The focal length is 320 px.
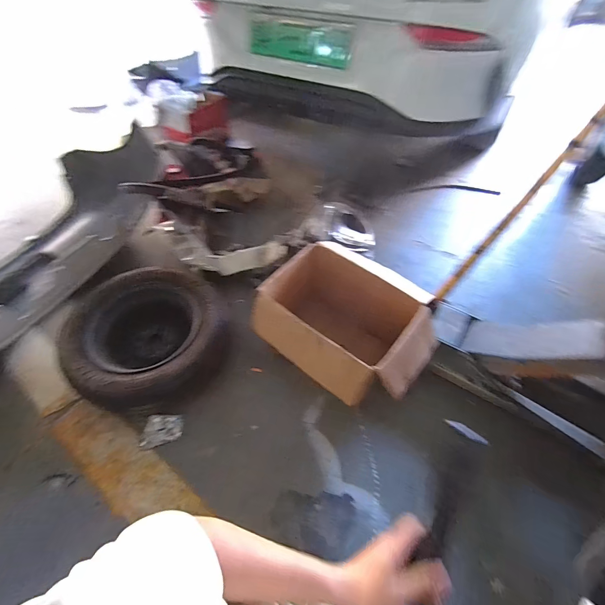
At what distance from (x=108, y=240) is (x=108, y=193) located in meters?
0.40

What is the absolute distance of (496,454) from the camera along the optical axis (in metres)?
0.96

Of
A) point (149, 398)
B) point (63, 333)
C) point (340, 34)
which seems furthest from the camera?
point (340, 34)

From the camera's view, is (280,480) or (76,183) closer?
(280,480)

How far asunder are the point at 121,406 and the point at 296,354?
549 mm

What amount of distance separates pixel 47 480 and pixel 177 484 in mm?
361

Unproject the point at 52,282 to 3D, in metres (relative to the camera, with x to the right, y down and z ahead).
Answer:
(-0.900, -0.067, 1.140)

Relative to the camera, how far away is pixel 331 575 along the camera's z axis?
0.36 meters

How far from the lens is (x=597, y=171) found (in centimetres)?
158.2

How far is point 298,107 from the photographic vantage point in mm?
1719

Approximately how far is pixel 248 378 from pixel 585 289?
138.0 centimetres

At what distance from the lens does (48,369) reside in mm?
1164

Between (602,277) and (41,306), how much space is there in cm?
217.4

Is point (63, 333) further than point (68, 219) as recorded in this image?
No

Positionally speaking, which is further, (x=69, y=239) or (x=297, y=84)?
(x=297, y=84)

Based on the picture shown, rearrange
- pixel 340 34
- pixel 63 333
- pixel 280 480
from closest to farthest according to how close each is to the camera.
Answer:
pixel 280 480
pixel 63 333
pixel 340 34

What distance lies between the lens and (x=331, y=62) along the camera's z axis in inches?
58.27

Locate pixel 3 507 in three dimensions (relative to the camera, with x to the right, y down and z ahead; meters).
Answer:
(-0.804, 0.553, 0.815)

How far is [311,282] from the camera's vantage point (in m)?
1.10

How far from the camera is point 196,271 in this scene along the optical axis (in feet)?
3.99

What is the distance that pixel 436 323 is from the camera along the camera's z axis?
1.03m

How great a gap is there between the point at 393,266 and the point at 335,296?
1.707 feet

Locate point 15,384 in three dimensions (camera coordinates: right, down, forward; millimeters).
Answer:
(-1023, 295, 1103)
